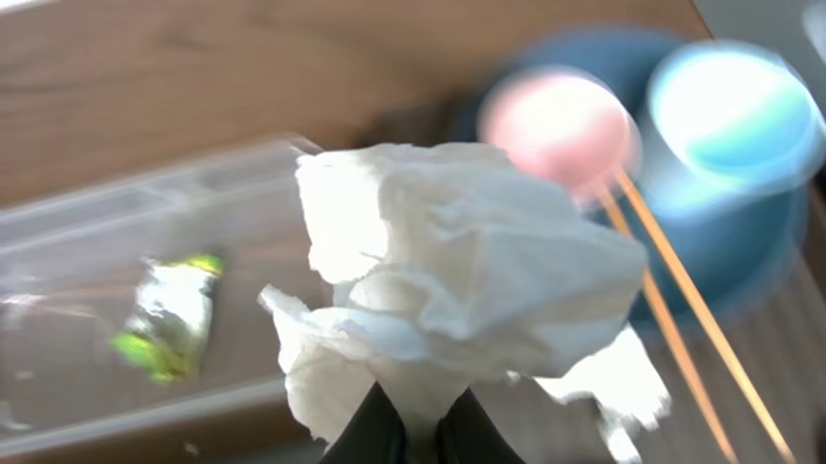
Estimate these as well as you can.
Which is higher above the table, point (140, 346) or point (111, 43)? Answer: It's point (140, 346).
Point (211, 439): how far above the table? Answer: It's 0.0 centimetres up.
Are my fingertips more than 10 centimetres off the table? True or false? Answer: True
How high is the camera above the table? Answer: It's 29.4 centimetres up.
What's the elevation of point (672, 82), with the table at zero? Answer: Its height is 8.6 centimetres.
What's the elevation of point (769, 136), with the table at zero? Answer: It's 8.1 centimetres up.
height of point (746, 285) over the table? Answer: Its height is 4.9 centimetres.
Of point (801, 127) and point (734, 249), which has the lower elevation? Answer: It's point (734, 249).
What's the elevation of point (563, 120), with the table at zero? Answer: It's 8.3 centimetres up.
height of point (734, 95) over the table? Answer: It's 7.7 centimetres up.
